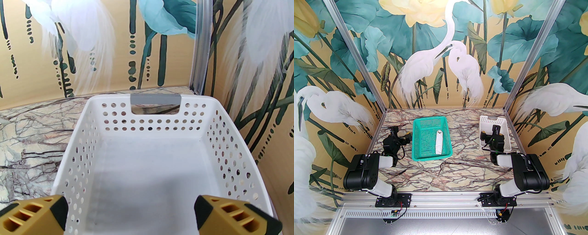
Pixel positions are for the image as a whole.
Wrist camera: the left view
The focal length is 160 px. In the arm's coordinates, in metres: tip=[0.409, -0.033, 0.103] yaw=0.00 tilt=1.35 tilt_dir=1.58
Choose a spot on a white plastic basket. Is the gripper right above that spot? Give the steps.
White plastic basket: at (75, 128)
Where the gripper would land: (135, 223)
Gap right in the image ≈ -0.071 m
Gap up in the image ≈ 0.090 m
Image right, in the arm's axes = (cos(yaw), sin(yaw)) = (cos(0.00), sin(0.00)) = (1.000, 0.000)
Image up, in the arm's axes = (-sin(yaw), cos(yaw)) = (0.000, 1.000)
Move = gap right · image right + gap up · image up = -0.071 · (1.000, 0.000) + 0.090 · (0.000, 1.000) = (-0.071, 0.090) m
Target = tip + move = (0.409, -0.033) + (-0.071, 0.090) = (0.338, 0.057) m
Length of the move = √((-0.071)² + 0.090²) = 0.115 m
Lined up (within 0.02 m)? 0.115 ≥ 0.02, so no
